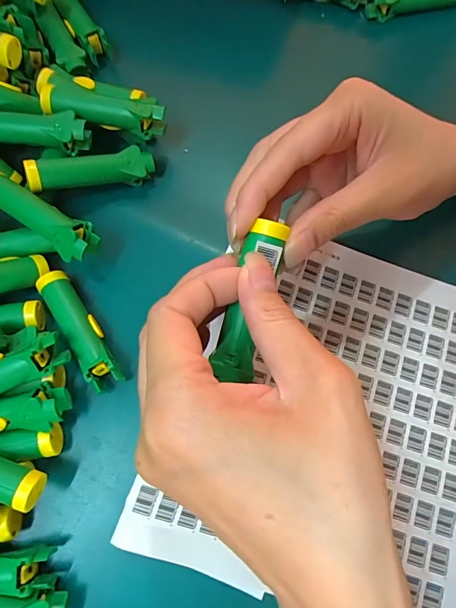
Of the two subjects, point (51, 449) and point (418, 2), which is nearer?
point (51, 449)

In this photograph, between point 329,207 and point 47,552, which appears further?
point 47,552

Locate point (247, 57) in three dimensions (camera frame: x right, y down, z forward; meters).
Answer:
(0.019, -0.234, 0.378)

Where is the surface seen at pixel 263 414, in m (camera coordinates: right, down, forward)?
(0.011, 0.035, 0.125)

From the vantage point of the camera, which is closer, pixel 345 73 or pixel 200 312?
pixel 200 312

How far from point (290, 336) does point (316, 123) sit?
97 mm

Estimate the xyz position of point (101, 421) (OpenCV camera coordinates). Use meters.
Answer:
(-0.077, 0.072, 0.243)

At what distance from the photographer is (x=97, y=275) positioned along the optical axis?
27.0cm

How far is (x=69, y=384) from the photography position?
25.0 centimetres

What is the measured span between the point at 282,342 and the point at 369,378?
0.133 meters

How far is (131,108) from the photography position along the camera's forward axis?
0.259m

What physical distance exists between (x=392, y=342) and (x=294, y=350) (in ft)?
0.473

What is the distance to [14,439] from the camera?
0.726ft

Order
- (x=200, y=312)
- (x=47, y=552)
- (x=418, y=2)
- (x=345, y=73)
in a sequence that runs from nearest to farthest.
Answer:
(x=200, y=312), (x=47, y=552), (x=418, y=2), (x=345, y=73)

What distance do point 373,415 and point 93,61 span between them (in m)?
0.327

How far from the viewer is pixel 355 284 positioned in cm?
26.4

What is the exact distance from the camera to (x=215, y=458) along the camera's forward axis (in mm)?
116

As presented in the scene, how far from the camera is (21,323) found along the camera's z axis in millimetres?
241

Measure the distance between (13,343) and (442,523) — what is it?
27.2cm

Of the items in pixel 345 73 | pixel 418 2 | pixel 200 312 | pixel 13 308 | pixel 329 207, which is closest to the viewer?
pixel 200 312

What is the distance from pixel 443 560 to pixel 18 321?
285 mm

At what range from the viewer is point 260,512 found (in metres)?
0.115

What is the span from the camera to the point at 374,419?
24.6cm
